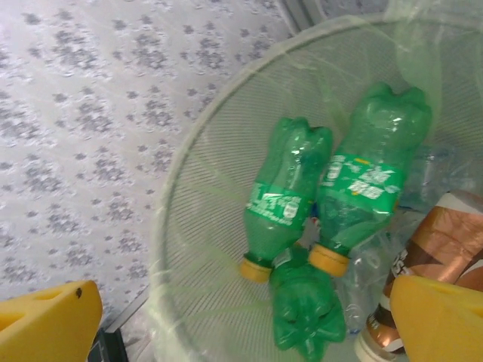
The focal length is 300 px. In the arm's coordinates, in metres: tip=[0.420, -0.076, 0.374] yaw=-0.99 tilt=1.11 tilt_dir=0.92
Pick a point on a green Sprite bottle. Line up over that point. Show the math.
Green Sprite bottle: pixel (307, 309)
Where the gripper would land: (387, 334)
Offset right in the picture: about -0.041 m
Offset up in the picture: about 0.015 m
Picture right, in the arm's axes = (cos(yaw), sin(yaw)) = (cos(-0.99), sin(-0.99)) = (0.549, -0.836)
Picture up, in the arm's axes = (-sin(yaw), cos(yaw)) = (0.836, 0.549)
Move = offset right * picture right + offset up * picture up = -0.041 * (0.549, -0.836) + 0.015 * (0.836, 0.549) = (-0.010, 0.043) m
New position = tip + move = (0.420, -0.076) + (-0.010, 0.043) = (0.410, -0.033) m
Length of the move = sqrt((-0.010)^2 + 0.043^2) = 0.044 m
Lined up before the move (within 0.02 m)? 0.044 >= 0.02, so no
